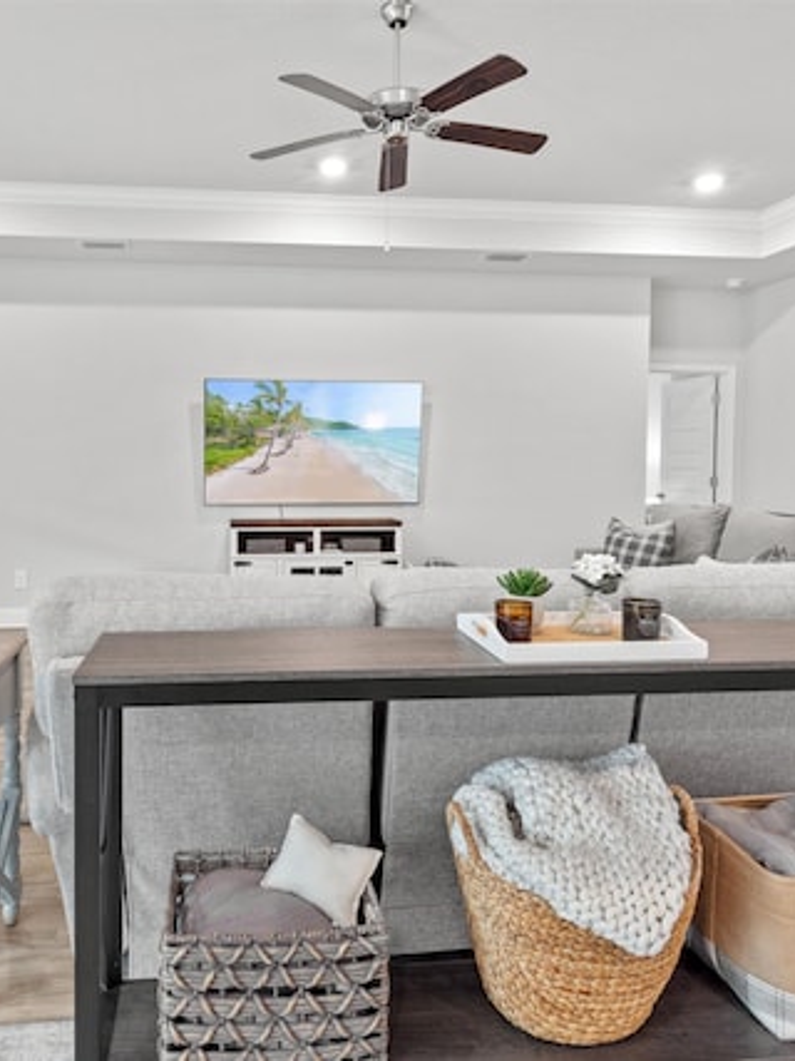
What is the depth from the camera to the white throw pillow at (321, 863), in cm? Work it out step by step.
Edge pixels: (263, 876), (359, 920)
True span across the view ≈ 18.6 cm
Span in the image = √((359 - 263)² + (920 - 876)²) = 106 px
Focal length ≈ 900 px
Depth = focal length · true span / span in the image = 900 · 18.6 / 106 = 157.9 cm
